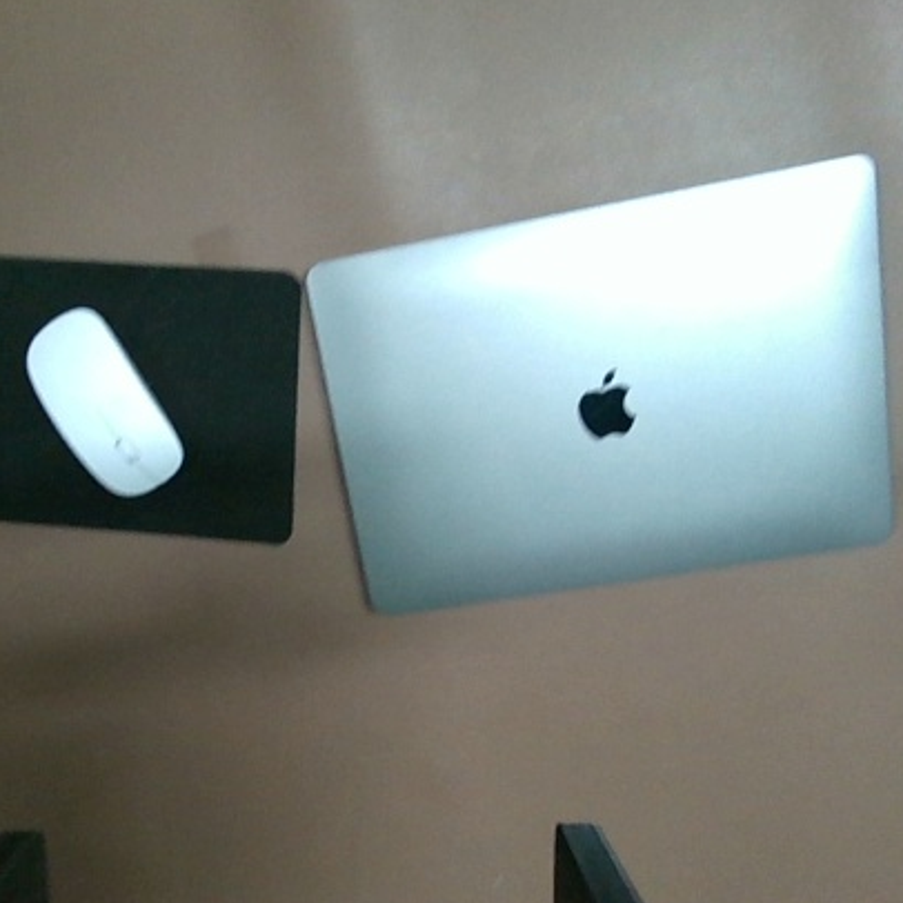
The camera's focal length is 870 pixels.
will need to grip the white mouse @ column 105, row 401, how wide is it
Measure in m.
0.056 m
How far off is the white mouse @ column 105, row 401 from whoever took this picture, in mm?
That's 496 mm.
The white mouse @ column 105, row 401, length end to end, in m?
It's 0.112 m long.
